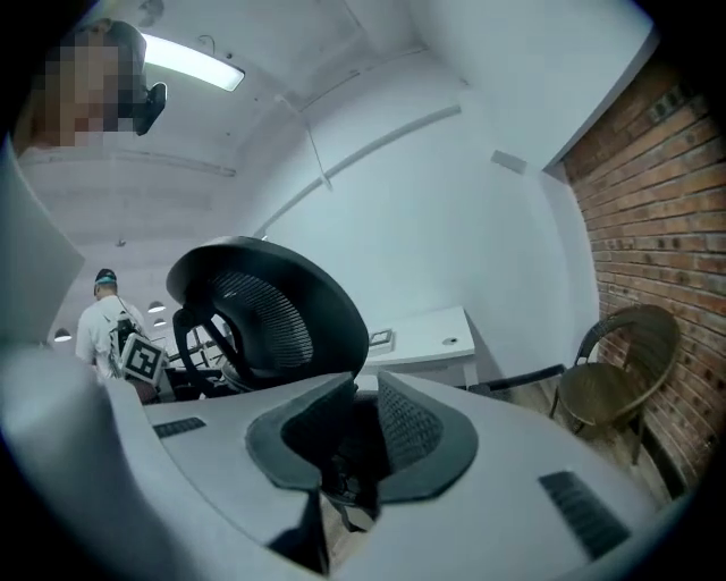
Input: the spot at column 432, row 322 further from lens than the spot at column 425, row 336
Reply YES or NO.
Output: YES.
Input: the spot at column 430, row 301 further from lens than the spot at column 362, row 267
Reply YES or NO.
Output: NO.
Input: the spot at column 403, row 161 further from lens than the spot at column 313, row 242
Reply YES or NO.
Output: NO.
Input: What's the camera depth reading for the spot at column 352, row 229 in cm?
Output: 138.2 cm.
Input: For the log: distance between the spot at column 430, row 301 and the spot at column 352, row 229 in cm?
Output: 84.5 cm.
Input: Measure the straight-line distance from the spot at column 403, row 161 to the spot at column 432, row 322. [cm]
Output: 118.2 cm.
